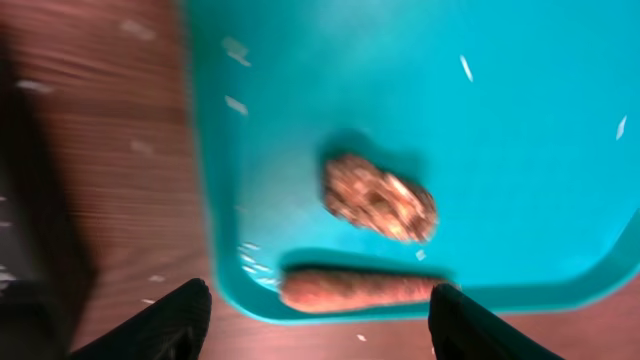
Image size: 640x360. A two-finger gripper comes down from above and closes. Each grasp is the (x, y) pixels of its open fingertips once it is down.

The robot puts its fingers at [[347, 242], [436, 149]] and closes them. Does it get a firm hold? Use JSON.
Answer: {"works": true}

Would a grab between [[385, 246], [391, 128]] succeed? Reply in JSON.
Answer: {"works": true}

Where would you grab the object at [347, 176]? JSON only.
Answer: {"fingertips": [[357, 231], [400, 151]]}

